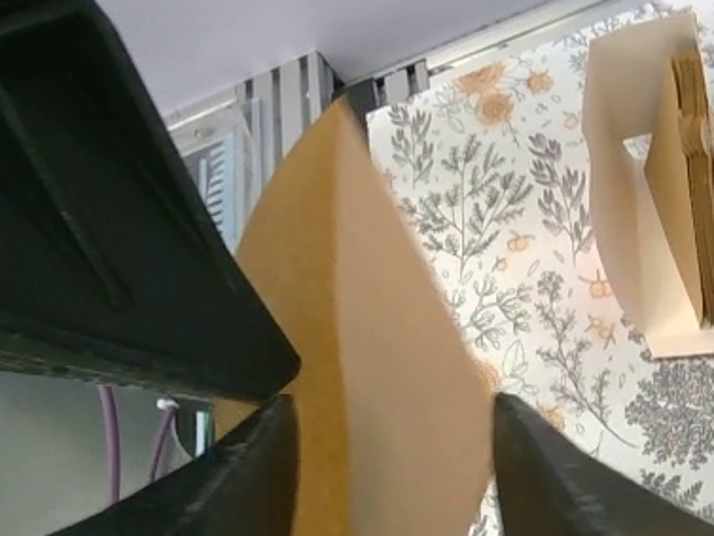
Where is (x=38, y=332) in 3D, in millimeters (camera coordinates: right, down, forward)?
(-51, 10, 121)

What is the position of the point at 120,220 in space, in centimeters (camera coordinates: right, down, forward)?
(-4.2, -0.8, 13.4)

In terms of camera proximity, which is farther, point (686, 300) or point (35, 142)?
point (686, 300)

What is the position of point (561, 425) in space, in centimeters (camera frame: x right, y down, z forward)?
(12.6, 9.7, 44.7)

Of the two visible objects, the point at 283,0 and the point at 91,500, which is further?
the point at 283,0

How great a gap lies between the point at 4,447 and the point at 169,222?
2.047 ft

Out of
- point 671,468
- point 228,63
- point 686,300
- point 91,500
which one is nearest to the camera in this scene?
point 671,468

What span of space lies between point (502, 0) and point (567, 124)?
7.00 inches

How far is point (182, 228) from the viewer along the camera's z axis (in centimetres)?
14.0

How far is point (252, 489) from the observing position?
0.102 metres

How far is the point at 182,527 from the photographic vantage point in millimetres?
81

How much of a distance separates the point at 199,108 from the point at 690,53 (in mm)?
481

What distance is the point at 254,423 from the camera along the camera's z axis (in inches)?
4.85

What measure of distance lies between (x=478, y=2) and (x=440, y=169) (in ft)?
0.591

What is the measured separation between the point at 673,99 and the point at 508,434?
320 mm

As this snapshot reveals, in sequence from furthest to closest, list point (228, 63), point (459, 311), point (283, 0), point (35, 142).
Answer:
1. point (228, 63)
2. point (283, 0)
3. point (459, 311)
4. point (35, 142)

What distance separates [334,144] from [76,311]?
7.0cm

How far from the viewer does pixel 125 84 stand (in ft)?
0.446

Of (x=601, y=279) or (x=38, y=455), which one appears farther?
(x=38, y=455)

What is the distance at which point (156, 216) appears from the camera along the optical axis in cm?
13.8

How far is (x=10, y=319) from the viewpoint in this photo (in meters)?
0.119

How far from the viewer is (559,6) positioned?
609 mm

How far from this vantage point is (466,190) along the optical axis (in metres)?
0.552
